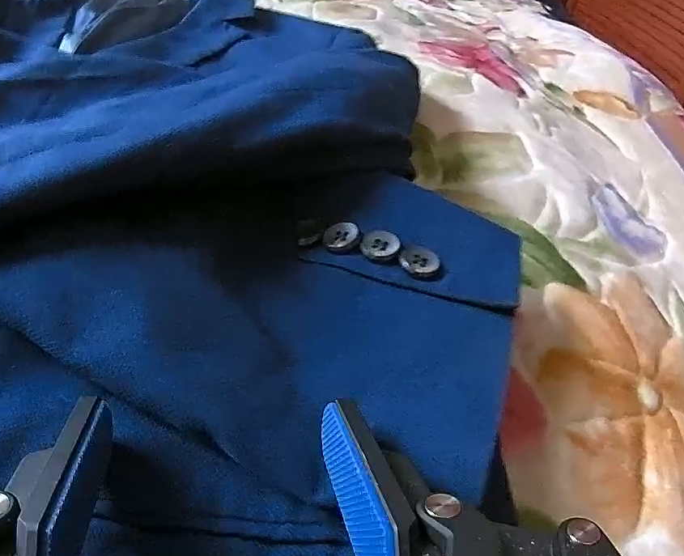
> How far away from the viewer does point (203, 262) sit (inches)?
5.7 in.
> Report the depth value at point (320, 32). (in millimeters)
342 mm.
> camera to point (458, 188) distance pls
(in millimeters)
262 mm.
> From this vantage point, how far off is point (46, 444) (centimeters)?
9.8 cm.
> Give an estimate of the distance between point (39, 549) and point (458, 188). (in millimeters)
247 mm.
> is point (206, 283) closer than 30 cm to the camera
Yes.
